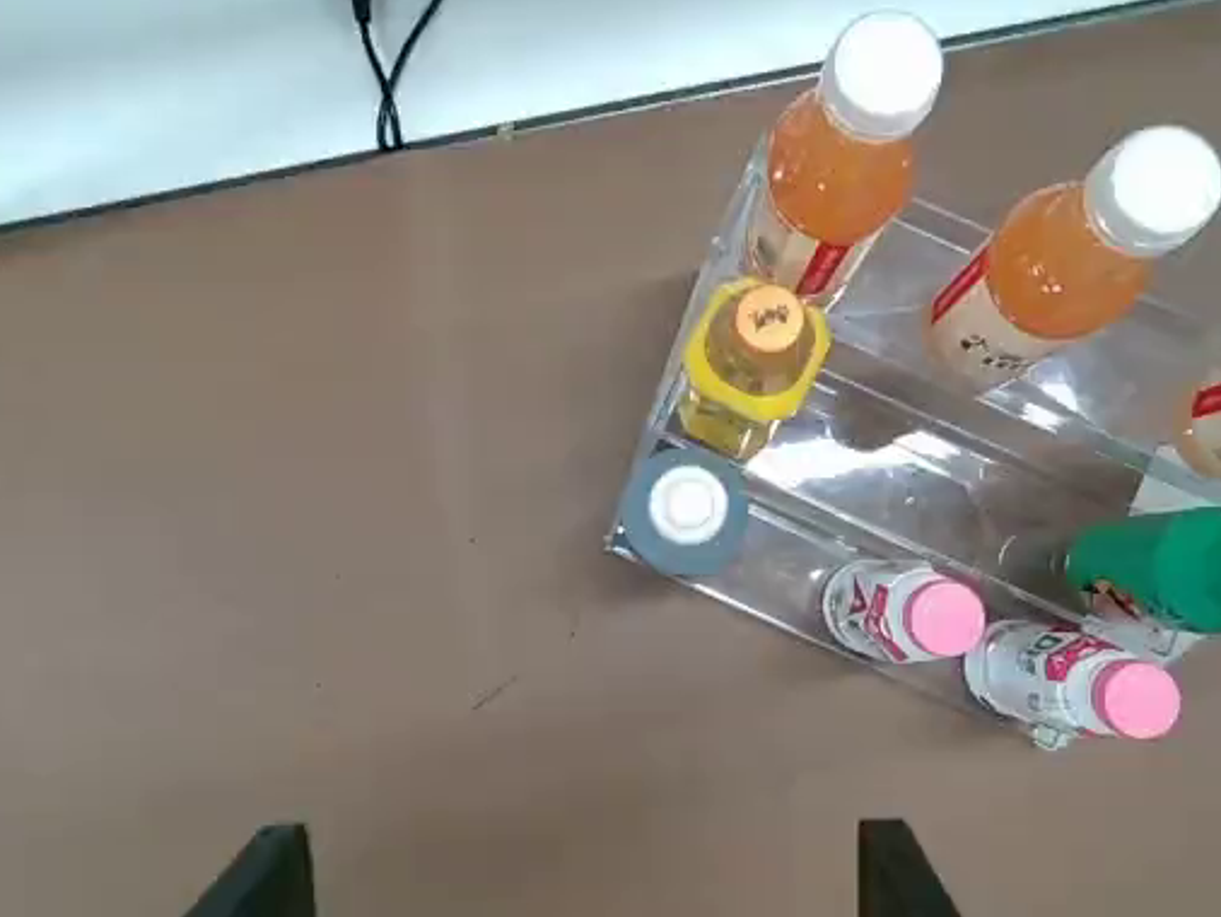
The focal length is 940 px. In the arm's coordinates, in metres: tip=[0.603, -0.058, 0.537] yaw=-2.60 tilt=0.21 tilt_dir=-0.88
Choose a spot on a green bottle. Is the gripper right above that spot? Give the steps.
Green bottle: pixel (1202, 570)
Spot straight below the gripper: (659, 642)
Offset right in the image ≈ 0.271 m
Offset up in the image ≈ 0.047 m
Image right, in the arm's axes = (cos(yaw), sin(yaw)) = (cos(-2.60), sin(-2.60)) = (-0.857, -0.516)
Image up, in the arm's axes = (-sin(yaw), cos(yaw)) = (0.516, -0.857)
Move = offset right × image right + offset up × image up = 0.271 × (-0.857, -0.516) + 0.047 × (0.516, -0.857) = (-0.208, -0.180) m
Goal = tip + move = (0.603, -0.058) + (-0.208, -0.180) = (0.395, -0.238) m
Distance to move = √((-0.208)² + (-0.180)²) = 0.275 m
Lined up (within 0.02 m)? 0.275 ≥ 0.02, so no
